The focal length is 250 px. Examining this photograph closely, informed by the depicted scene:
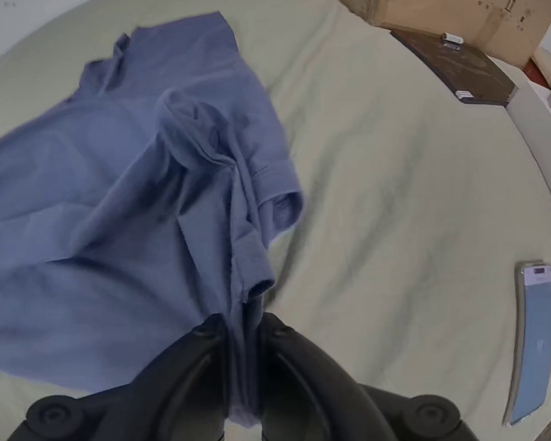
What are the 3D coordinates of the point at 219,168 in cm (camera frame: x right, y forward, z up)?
(-3.8, 16.4, 3.6)

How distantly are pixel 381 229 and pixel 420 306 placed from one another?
0.207 ft

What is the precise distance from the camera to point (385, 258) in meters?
0.164

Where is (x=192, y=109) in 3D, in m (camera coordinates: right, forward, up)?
(-0.064, 0.176, 0.088)

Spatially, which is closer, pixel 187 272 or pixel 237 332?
pixel 237 332

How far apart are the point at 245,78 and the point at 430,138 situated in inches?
7.33

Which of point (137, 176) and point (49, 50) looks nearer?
point (137, 176)

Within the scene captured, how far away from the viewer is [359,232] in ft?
0.559

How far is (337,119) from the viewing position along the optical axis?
206mm

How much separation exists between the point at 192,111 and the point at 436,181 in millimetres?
212

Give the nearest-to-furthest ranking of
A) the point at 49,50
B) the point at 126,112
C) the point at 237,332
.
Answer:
the point at 237,332
the point at 126,112
the point at 49,50

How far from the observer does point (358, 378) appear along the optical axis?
5.36 inches

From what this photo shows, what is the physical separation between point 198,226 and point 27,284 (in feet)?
0.527

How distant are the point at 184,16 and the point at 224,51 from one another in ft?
0.543

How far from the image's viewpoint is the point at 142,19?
29.4 centimetres

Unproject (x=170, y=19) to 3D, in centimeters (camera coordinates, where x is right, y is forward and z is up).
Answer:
(-15.6, 28.4, 32.2)

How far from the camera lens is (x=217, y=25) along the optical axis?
0.822 ft

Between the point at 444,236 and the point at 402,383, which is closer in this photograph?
the point at 402,383

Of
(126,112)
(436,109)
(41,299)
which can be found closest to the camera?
(41,299)

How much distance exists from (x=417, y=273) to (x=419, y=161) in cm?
9.8

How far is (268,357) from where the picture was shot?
79mm

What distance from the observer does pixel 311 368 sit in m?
0.068

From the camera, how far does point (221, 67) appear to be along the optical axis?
0.219m
